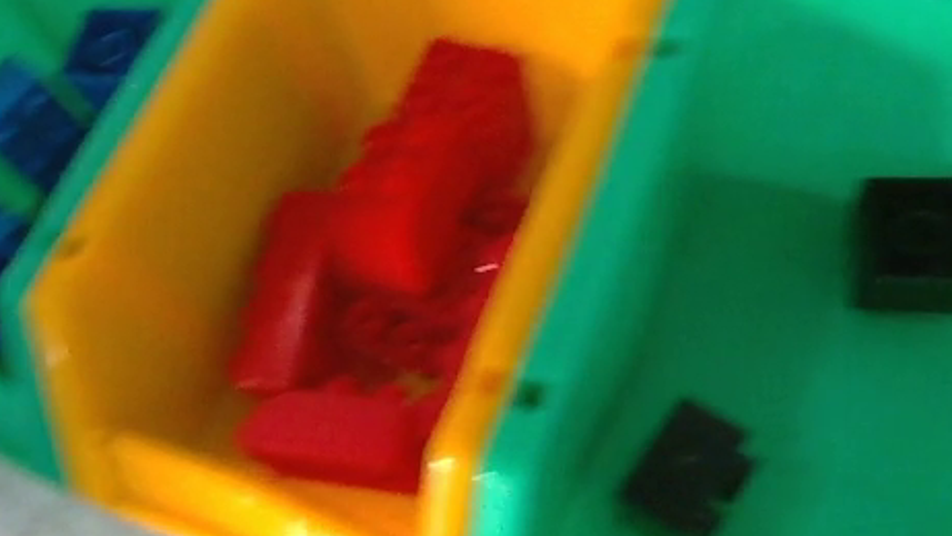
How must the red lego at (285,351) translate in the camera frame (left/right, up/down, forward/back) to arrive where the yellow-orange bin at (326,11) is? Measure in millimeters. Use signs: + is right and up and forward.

(7, 106, 23)

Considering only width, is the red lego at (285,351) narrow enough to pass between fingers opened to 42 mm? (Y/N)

Y.

